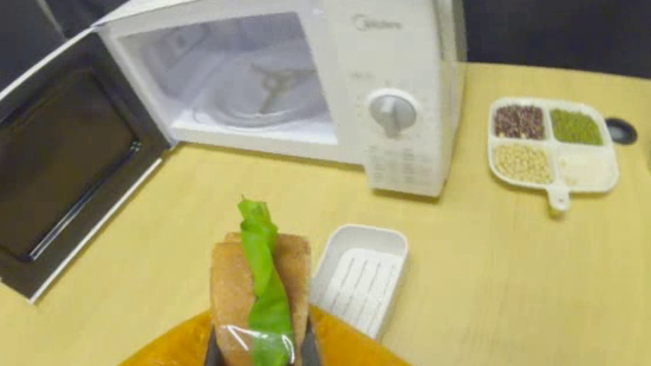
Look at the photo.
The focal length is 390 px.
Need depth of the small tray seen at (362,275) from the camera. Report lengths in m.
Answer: 0.34
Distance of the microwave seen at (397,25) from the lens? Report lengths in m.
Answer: 0.24
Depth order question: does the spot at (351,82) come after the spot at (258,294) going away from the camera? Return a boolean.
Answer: true
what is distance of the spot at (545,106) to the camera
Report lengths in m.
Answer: 0.46
